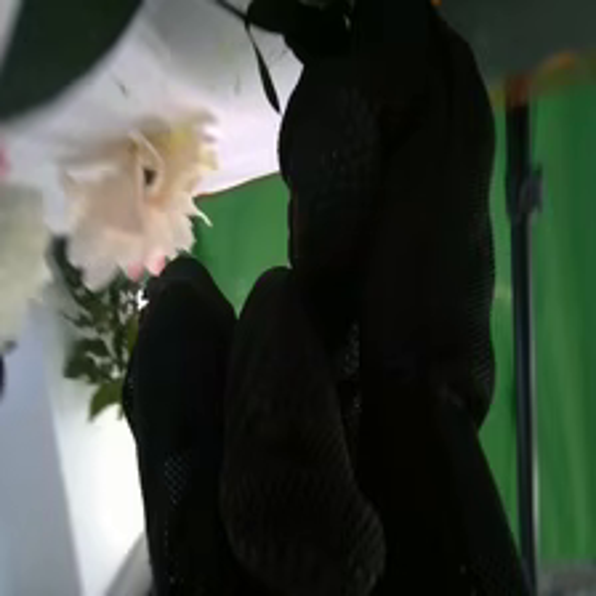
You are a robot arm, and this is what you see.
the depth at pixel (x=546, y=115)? 108.3 cm
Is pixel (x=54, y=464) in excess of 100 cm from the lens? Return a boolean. true
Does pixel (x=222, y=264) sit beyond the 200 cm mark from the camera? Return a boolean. false
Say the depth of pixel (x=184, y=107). 11.4 cm
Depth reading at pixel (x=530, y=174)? 33.0 cm
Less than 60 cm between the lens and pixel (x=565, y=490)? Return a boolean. false
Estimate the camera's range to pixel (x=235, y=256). 139.4 cm
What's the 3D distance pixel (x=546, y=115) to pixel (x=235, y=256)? 126.6 cm
